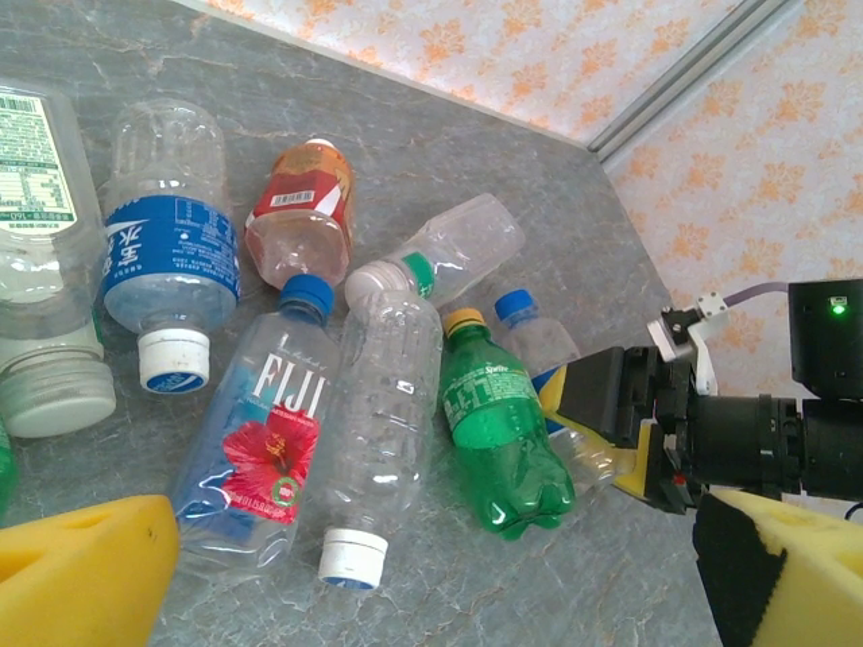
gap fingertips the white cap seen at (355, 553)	6.7 in
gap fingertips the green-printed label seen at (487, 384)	9.6 in
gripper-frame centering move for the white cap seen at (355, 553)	1.4 in to the left, then 5.1 in down
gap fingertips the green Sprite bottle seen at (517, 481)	8.8 in
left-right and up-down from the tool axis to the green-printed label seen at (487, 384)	1.4 in to the right, then 4.3 in down
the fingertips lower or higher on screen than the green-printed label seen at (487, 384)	lower
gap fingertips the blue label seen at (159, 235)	8.3 in
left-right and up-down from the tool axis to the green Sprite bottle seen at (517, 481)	1.9 in to the right, then 5.6 in down
